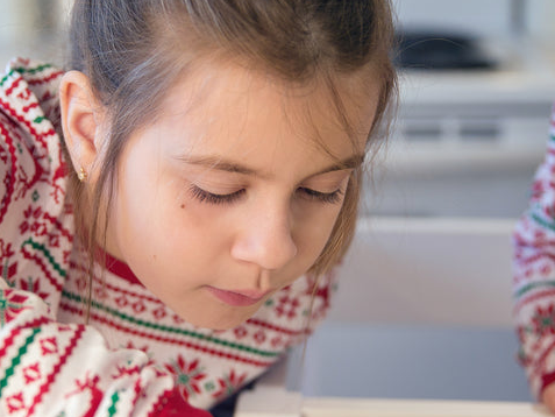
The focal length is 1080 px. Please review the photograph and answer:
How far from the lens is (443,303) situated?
136 cm

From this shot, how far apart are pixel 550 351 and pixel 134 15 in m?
0.61

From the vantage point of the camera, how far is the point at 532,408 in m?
0.95

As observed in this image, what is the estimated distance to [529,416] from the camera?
931mm

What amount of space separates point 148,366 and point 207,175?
0.19 metres

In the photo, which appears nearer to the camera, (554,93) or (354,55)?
(354,55)

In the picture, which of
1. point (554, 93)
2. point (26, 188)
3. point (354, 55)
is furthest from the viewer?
point (554, 93)

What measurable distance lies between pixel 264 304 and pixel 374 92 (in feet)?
1.14

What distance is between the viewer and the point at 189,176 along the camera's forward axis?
769 mm

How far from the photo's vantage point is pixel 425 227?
130 cm

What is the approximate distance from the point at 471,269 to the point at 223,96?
0.65 metres

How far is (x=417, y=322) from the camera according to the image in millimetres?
1383

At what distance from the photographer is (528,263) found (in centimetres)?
127

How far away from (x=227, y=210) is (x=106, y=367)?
217mm

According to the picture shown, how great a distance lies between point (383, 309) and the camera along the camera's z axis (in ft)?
4.53

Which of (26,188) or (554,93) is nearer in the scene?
(26,188)

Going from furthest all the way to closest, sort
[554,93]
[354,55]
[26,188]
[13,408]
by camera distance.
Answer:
[554,93] → [26,188] → [354,55] → [13,408]

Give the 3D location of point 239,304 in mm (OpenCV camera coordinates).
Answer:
(-31, 78, 869)

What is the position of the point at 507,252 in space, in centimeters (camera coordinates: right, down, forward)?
(28, 5, 132)

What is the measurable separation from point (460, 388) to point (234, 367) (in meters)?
0.86

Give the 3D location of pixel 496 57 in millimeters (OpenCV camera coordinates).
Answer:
(423, -290, 2133)

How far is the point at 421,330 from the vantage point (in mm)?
1934
